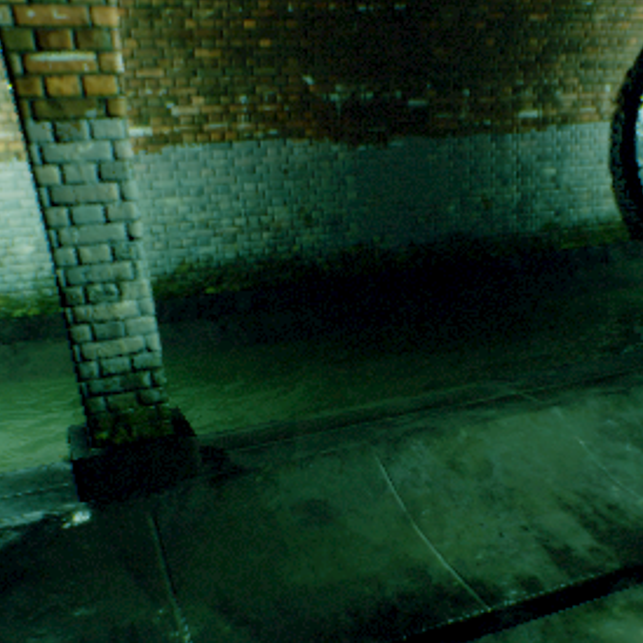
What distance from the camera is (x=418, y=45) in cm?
933

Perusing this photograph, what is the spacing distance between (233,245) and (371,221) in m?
1.77

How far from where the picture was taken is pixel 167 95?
8.59 m

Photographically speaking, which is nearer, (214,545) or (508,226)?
(214,545)

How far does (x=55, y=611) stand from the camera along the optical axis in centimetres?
328

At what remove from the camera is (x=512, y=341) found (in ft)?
27.9

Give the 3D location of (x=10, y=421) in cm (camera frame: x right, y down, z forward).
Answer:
(-283, 97, 713)

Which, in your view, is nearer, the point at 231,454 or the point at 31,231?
the point at 231,454

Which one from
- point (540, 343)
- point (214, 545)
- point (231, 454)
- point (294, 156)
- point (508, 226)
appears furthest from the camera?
point (508, 226)

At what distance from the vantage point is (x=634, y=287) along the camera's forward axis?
10.1 meters

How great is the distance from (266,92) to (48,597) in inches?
265

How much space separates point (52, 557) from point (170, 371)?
4.39 m

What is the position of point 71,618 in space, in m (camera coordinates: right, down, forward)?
(-1.09, 1.32, 3.25)

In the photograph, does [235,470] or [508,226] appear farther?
[508,226]

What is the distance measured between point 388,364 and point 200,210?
2833 millimetres

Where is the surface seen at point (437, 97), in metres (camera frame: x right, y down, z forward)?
(1.47, -2.68, 9.60)

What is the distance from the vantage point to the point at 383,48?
9.20 m

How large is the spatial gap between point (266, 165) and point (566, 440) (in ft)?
18.6

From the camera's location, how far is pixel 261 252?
921 centimetres

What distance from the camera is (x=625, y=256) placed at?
1086 cm

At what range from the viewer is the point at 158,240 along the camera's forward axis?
881cm

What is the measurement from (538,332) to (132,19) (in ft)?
18.0

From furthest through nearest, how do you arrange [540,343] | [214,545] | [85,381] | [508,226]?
[508,226]
[540,343]
[85,381]
[214,545]
